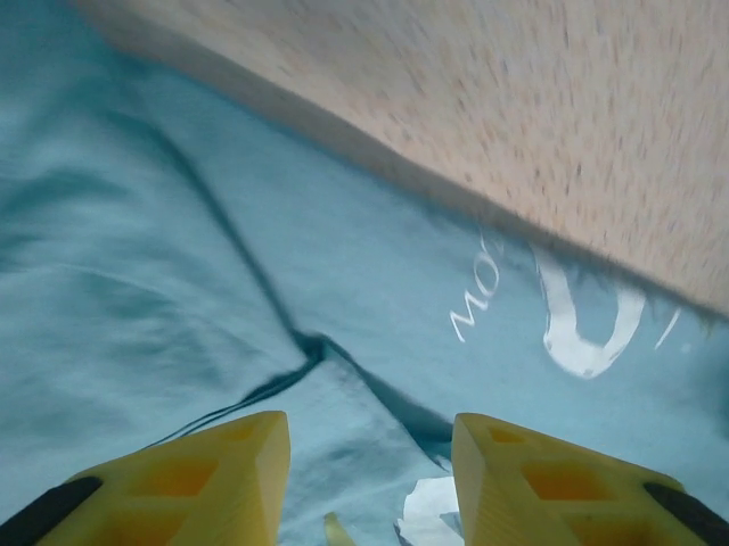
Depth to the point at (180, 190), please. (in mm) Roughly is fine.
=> I'd estimate 150 mm.
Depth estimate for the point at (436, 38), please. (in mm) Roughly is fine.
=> Estimated at 177 mm.
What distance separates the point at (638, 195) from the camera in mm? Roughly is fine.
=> Its depth is about 242 mm.
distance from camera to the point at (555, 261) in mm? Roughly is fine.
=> Its depth is about 218 mm.
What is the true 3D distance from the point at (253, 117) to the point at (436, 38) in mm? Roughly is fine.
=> Straight line: 81 mm.
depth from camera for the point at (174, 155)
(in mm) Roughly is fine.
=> It's 147 mm away.
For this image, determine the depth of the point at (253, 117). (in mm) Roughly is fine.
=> About 157 mm from the camera.
